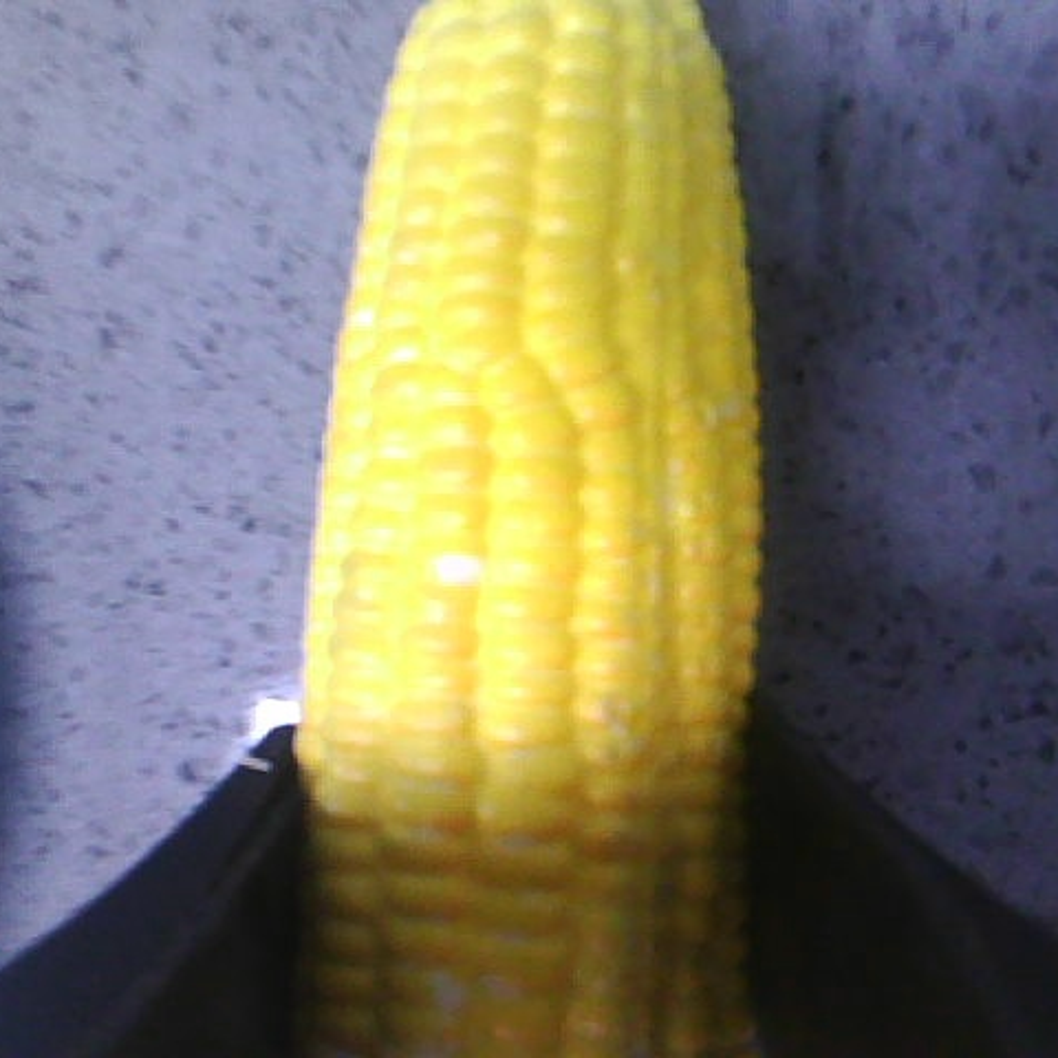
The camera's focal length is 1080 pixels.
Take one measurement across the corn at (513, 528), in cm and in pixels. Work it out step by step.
Real size ~ 4.3 cm
Edges: (319, 526), (759, 532)
Size in the image = sqrt((759 - 319)**2 + (532 - 526)**2) = 440 px
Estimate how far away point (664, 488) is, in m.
0.096
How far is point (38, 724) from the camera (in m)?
0.171
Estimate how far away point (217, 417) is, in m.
0.164
